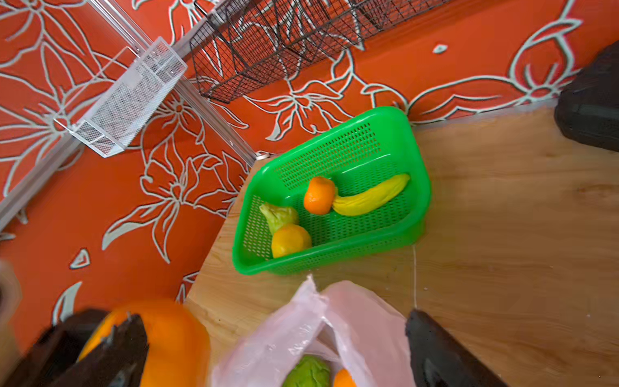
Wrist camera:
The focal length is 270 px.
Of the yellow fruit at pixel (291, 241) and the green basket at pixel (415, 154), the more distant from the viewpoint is the yellow fruit.
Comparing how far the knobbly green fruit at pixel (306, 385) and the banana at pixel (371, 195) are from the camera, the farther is the banana.
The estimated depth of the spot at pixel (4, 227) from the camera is 46.2cm.
